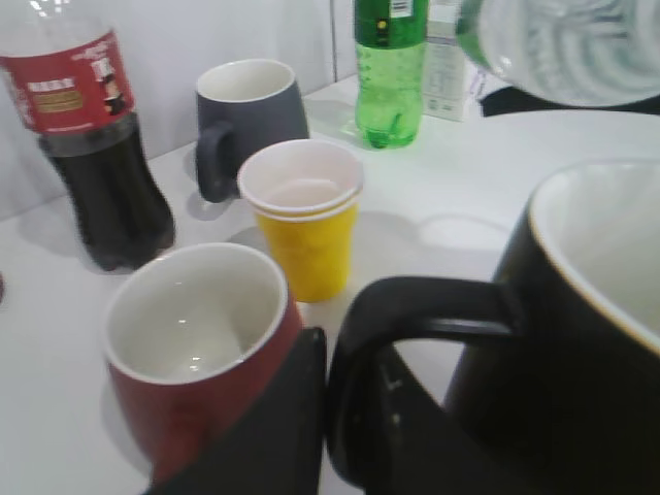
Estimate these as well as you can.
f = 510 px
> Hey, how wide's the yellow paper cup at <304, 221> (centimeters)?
~6.0 centimeters
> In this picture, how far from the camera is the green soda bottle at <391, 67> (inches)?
~16.0 inches
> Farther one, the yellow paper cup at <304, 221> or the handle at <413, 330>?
the yellow paper cup
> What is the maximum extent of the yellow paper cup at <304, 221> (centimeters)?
~9.2 centimeters
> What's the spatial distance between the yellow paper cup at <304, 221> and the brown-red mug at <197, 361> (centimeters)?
~9.3 centimeters
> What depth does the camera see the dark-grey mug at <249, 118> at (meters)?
~0.364 meters
